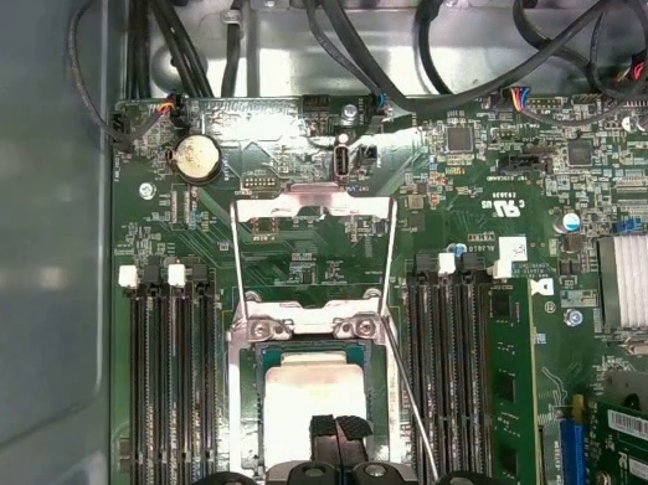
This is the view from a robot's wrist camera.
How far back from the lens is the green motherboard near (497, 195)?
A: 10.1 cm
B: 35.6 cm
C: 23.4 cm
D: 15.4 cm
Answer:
C
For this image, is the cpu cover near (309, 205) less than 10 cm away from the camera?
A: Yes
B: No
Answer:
B
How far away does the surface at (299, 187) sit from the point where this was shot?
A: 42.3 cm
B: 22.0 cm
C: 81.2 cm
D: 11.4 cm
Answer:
B
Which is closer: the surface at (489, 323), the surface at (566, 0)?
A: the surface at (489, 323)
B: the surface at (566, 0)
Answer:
A
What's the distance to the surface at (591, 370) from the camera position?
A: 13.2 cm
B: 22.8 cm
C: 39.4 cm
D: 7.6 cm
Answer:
B
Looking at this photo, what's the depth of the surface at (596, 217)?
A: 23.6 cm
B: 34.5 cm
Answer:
A
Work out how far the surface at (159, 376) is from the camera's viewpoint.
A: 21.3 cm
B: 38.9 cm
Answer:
A
